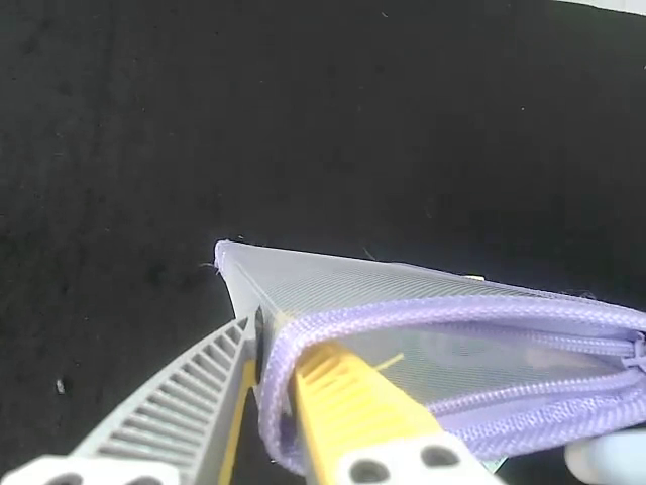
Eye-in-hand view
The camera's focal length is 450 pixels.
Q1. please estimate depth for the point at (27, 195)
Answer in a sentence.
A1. It's 336 mm away.

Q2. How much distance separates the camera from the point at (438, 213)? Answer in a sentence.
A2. It's roughly 349 mm from the lens.

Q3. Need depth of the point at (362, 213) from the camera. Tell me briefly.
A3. Somewhere near 347 mm.

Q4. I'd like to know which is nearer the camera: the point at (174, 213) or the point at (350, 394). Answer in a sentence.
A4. The point at (350, 394) sits closer.

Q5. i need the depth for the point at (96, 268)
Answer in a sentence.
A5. I'd estimate 324 mm.

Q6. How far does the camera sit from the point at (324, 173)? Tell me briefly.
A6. Roughly 355 mm.

